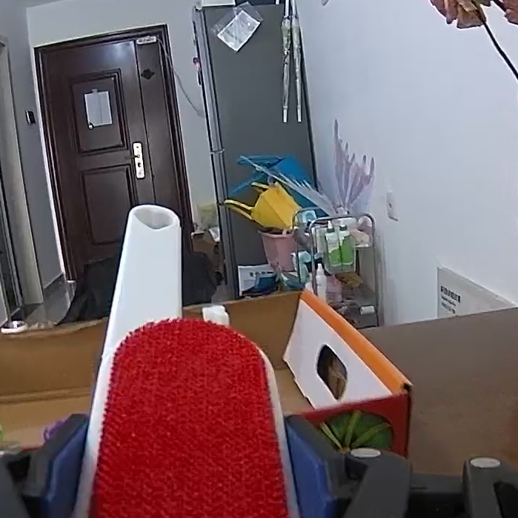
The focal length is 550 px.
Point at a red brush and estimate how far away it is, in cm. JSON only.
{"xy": [192, 492], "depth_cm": 10.5}
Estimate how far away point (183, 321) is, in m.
0.17
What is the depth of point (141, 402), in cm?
13.2
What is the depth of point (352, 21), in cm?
182.9
